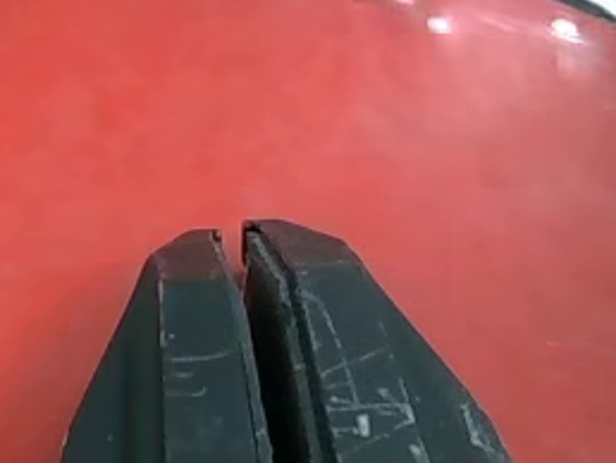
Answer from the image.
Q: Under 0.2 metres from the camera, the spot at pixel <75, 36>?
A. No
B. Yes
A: B.
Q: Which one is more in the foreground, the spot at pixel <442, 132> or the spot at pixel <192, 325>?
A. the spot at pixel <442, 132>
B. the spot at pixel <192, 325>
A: B.
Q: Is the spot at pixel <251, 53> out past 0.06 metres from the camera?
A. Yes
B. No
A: A.
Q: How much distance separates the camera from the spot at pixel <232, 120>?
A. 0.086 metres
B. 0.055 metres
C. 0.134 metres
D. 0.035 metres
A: C.
